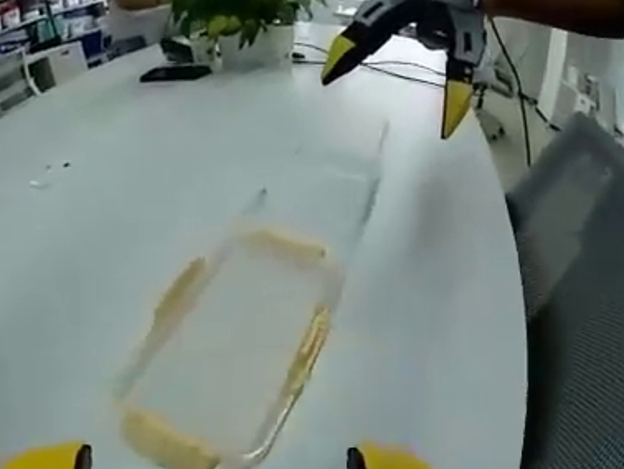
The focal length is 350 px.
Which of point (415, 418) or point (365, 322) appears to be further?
point (365, 322)

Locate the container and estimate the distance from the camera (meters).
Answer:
(231, 350), 0.223 meters

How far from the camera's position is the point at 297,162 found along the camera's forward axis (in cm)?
42.4

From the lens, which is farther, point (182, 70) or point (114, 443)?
point (182, 70)

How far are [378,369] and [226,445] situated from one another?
0.11 metres

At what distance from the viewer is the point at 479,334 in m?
0.26

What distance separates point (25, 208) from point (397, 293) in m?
0.43

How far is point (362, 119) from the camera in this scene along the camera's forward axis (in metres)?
0.56

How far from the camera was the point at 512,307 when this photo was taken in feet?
0.94

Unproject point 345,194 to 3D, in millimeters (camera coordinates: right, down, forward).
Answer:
(38, -44, 380)

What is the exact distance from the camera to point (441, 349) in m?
0.24

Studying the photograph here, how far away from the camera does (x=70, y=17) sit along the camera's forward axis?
12.112 feet

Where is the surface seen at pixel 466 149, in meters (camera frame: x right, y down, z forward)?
(0.264, -0.146, 0.535)

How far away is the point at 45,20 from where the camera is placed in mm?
2763

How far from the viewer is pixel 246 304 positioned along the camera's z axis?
25.4cm

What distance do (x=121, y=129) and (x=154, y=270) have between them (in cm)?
35.5

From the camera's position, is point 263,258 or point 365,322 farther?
point 263,258

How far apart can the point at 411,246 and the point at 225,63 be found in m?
0.70
